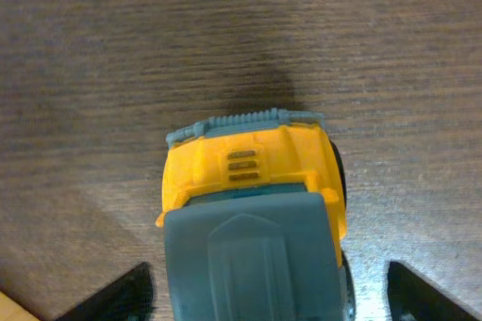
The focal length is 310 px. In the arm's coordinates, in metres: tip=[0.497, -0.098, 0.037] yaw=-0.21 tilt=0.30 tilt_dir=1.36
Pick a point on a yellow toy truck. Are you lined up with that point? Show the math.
Yellow toy truck: at (252, 217)
Where the gripper would land: (260, 280)
Error right in the image ≈ -0.003 m
Error up in the image ≈ 0.027 m
Image right, in the arm's axes = (cos(yaw), sin(yaw)) = (cos(-0.21), sin(-0.21)) = (0.978, -0.208)
Image up, in the arm's axes = (-sin(yaw), cos(yaw)) = (0.208, 0.978)
Move = error right × image right + error up × image up = -0.003 × (0.978, -0.208) + 0.027 × (0.208, 0.978) = (0.003, 0.027) m
Goal = tip + move = (0.497, -0.098) + (0.003, 0.027) = (0.500, -0.071) m
Distance to move = √(0.003² + 0.027²) = 0.027 m
Lined up (within 0.02 m)? 0.027 ≥ 0.02, so no
